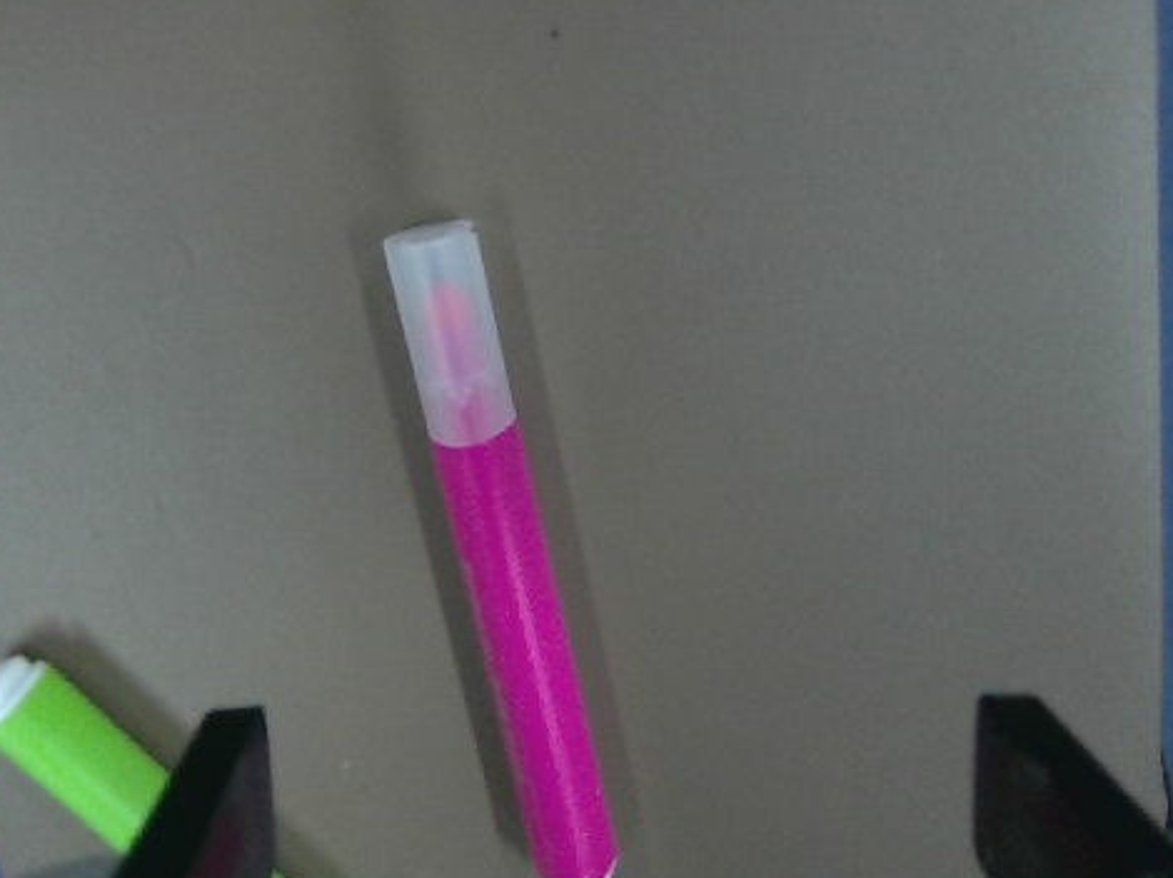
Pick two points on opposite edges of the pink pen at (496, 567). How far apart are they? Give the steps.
Real span ≈ 1.5 cm
Edges: (464, 575), (547, 556)
Span in the image = √((547 - 464)² + (575 - 556)²) = 85 px
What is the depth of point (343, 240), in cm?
18.4
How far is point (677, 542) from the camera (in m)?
0.200
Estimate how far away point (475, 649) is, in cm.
20.6
